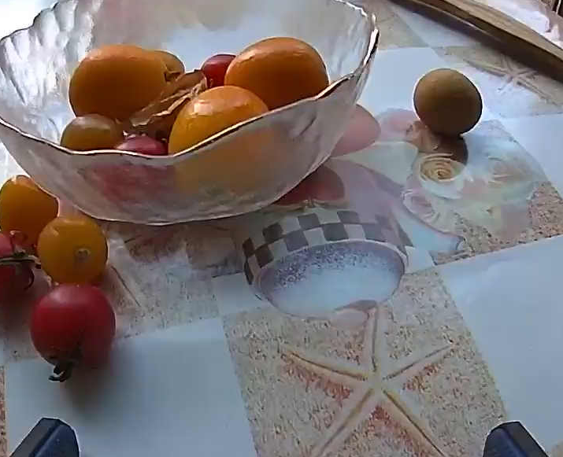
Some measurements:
What's the depth of the spot at pixel [460, 88] in this frame? Use mm. No need to be exact.
167
For this image, determine the depth of the spot at pixel [508, 328]. Use mm. No need to be exact.
128
Can you tell if the spot at pixel [360, 12] is more than 100mm away from the camera? Yes or no?
yes
What depth does the camera see the spot at pixel [528, 192] at? Use mm. No need to be exact.
164
The spot at pixel [16, 308] to the spot at pixel [292, 290], how far? Use mm. No need to be exact.
84
distance the spot at pixel [460, 88] and the spot at pixel [309, 90]
Use mm. No need to be exact.
59
please estimate depth for the spot at pixel [309, 90]
Use mm. No need to be exact.
153
